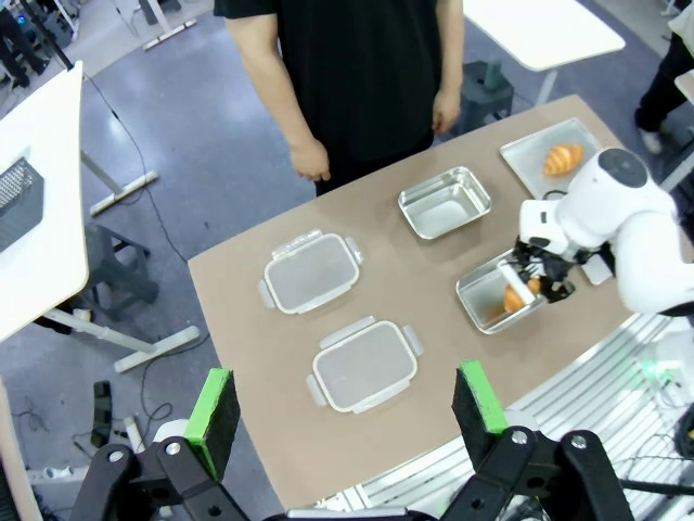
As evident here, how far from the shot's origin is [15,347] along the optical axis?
177.7cm

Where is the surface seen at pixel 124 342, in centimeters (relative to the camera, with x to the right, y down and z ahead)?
(-94.9, 32.4, 147.1)

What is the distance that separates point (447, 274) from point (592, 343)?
0.363 meters

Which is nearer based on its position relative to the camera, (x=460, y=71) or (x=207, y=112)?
(x=460, y=71)

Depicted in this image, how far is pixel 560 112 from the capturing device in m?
0.955

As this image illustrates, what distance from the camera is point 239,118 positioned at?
2.192 meters

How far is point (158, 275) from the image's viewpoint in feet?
6.135

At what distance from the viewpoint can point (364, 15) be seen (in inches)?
24.34

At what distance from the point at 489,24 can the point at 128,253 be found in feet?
6.533

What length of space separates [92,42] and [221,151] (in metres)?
2.574

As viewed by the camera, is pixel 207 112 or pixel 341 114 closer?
pixel 341 114

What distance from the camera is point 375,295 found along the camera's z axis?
2.655ft

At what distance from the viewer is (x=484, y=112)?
1.605 metres

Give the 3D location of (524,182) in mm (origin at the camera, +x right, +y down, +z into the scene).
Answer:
(428, -201, 870)

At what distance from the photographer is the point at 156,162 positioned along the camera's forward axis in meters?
2.132

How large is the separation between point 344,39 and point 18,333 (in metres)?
2.487

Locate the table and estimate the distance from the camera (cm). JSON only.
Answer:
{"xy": [423, 282], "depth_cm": 81.1}

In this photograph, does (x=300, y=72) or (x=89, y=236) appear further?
(x=89, y=236)
